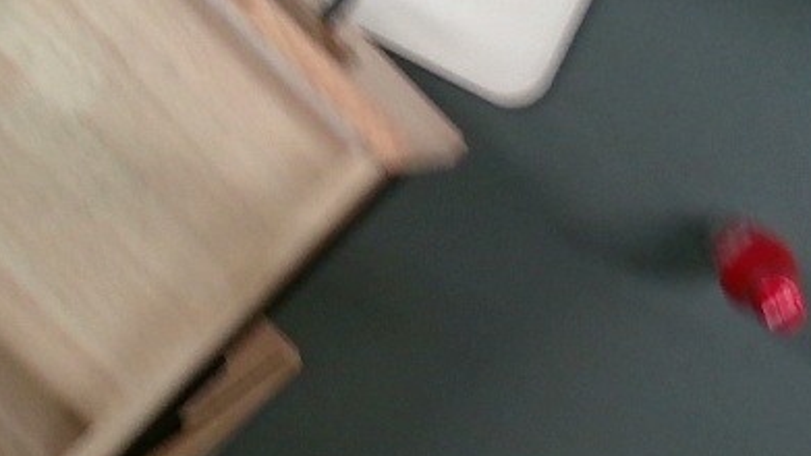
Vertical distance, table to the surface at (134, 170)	26.4 cm
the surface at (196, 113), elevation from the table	26.5 cm
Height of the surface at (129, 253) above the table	26.3 cm
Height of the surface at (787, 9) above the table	0.0 cm
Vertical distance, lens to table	65.1 cm
